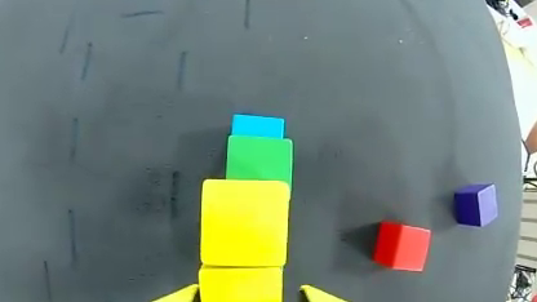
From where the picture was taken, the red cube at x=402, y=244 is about 15.8 cm away.
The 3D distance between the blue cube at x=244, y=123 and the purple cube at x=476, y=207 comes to 19.8 cm.
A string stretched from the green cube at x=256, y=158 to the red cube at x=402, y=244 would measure 11.6 cm.
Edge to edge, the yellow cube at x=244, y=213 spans 3.0 cm.
